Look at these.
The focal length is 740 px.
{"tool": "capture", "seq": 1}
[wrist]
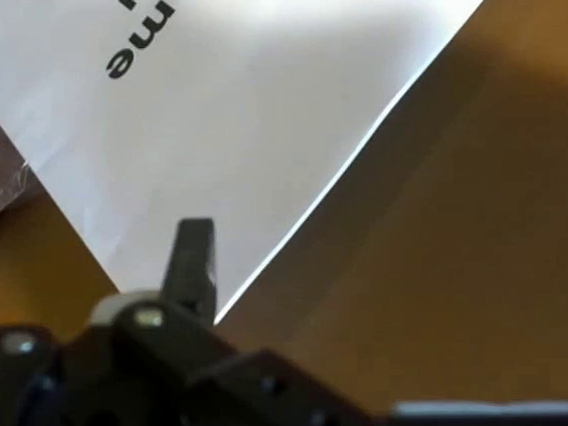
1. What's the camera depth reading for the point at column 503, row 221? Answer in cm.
23 centimeters.
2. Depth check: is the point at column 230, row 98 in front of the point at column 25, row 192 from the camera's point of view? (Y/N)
Y.
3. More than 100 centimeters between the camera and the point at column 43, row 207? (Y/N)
N.
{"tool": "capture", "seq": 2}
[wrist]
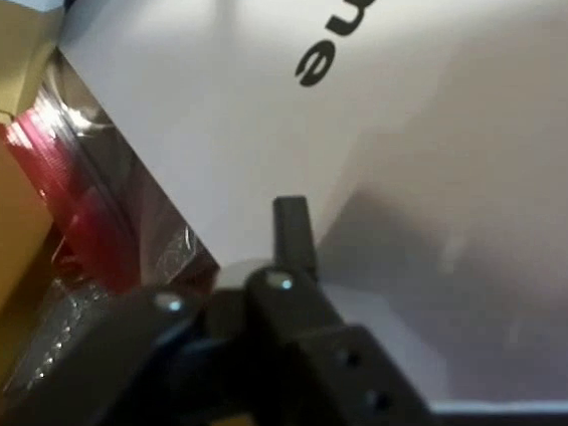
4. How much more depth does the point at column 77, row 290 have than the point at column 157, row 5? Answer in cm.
15 centimeters.
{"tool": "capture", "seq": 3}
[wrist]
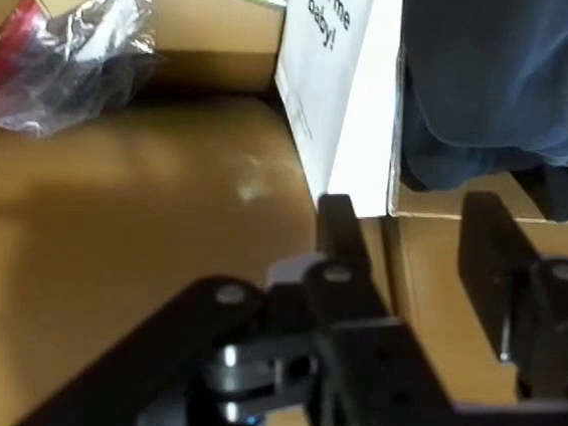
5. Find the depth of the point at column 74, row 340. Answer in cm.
57 centimeters.
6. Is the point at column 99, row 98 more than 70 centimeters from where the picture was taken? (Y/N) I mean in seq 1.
N.
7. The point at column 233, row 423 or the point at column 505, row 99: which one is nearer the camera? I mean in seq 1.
The point at column 233, row 423.
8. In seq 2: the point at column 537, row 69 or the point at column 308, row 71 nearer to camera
The point at column 537, row 69.
